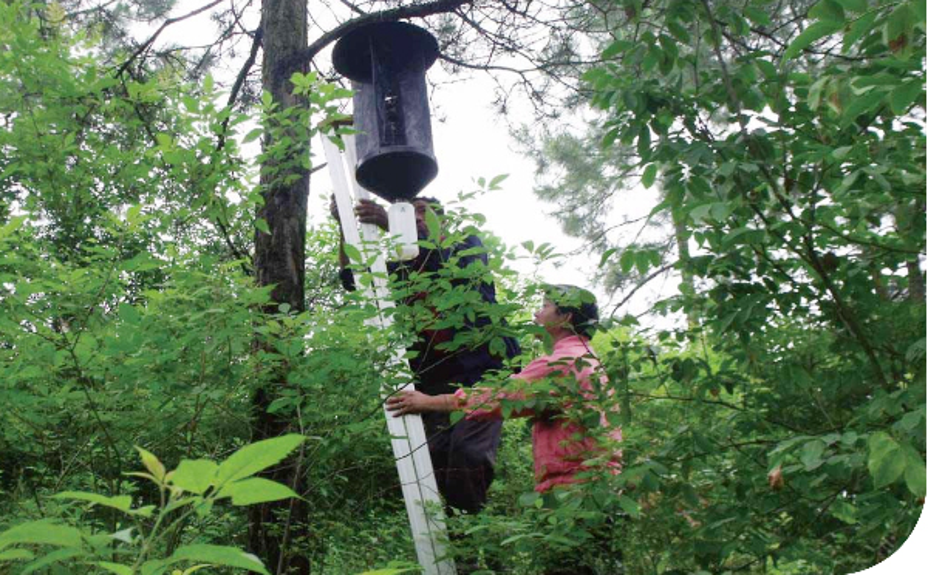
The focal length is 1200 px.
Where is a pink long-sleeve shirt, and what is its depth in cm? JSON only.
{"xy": [551, 432], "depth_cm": 474.6}
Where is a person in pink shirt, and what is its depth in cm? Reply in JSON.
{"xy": [545, 394], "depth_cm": 425.6}
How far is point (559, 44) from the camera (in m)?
6.254
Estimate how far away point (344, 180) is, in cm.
514.8
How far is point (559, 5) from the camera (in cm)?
620.0
